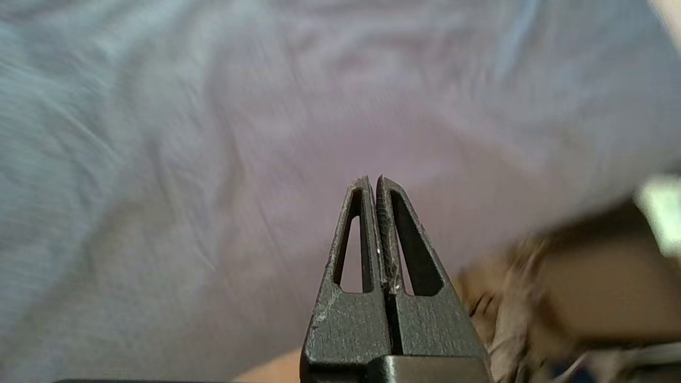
From where the camera stands, is the point at column 123, row 76 or the point at column 13, row 148 closer? Tell me briefly.
The point at column 13, row 148 is closer.
From where the camera stands, is the point at column 102, row 136 or the point at column 292, row 109 closer? Tell me briefly.
The point at column 102, row 136 is closer.
From where the camera stands, is the point at column 57, row 323 or the point at column 23, row 61 closer? Tell me briefly.
The point at column 57, row 323 is closer.
What is the true 3D distance from the point at column 57, row 323 to the point at column 23, row 61, in cm? Round it. Tell me briefly.
Around 23 centimetres.
What is the direct line distance between the point at column 202, row 307 and the point at column 292, row 109, in cm? Round it. Tell me briefly.
Roughly 21 centimetres in a straight line.
